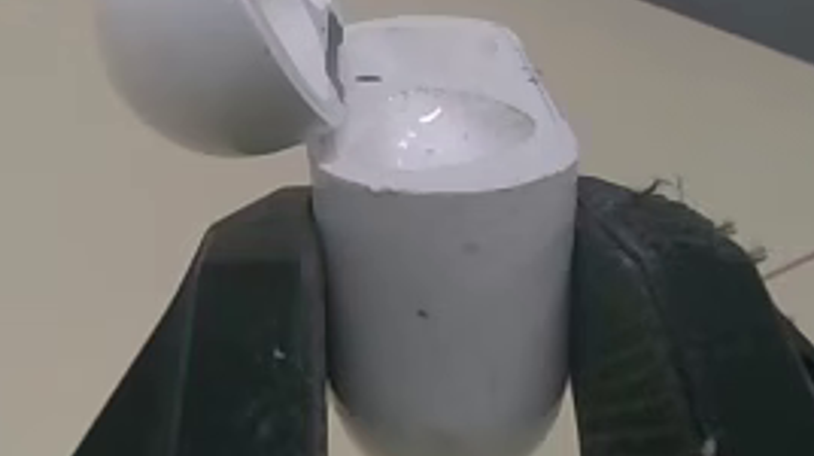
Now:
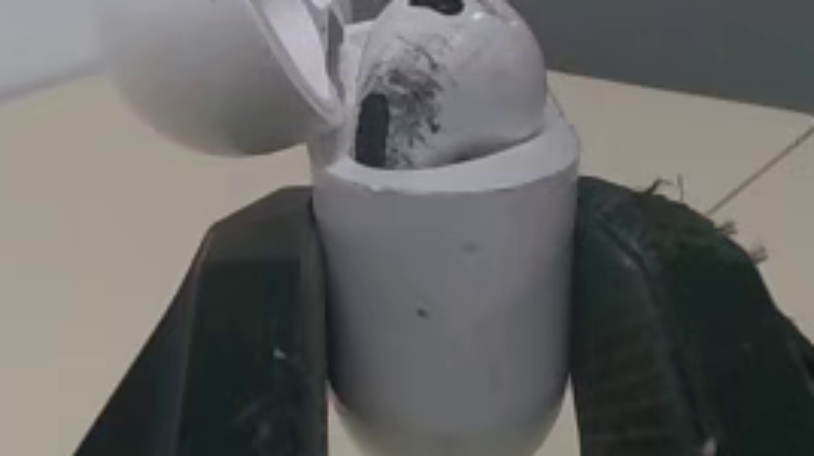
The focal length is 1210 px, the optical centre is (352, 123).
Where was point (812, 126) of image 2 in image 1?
out of view
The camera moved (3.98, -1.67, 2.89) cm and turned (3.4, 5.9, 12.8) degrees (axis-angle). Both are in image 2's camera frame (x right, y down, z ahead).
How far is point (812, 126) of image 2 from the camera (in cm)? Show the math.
In image 1: out of view, so can't triangulate
Depth by eye ≈ 60.8 cm
